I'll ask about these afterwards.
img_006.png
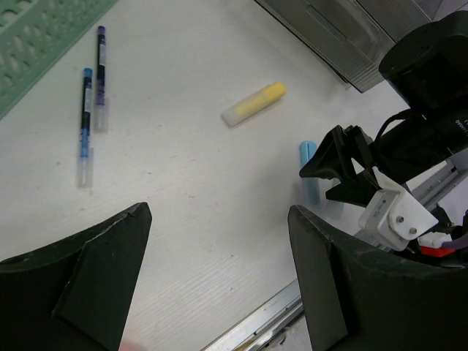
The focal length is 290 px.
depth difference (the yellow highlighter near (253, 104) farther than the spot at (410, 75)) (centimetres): 17
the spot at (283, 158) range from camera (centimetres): 42
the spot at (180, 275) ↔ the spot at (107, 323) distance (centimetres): 22
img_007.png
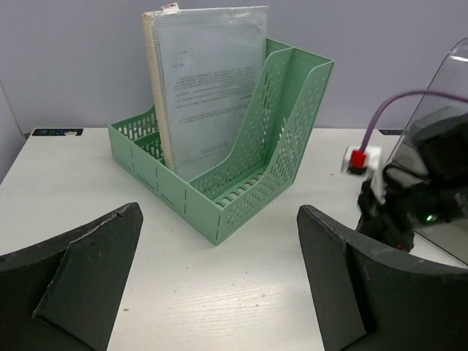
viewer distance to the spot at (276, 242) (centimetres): 51
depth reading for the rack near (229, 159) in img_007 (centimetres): 54
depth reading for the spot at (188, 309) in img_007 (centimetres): 41
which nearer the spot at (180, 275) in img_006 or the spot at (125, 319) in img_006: spot at (125, 319) in img_006
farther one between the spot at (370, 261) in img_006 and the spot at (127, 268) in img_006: spot at (127, 268) in img_006
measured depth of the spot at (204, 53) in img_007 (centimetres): 47
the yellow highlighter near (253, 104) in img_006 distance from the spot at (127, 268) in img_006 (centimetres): 34
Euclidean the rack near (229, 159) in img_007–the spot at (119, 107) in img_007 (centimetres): 35
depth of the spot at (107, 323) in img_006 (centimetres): 10
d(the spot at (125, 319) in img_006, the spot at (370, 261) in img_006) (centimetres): 10
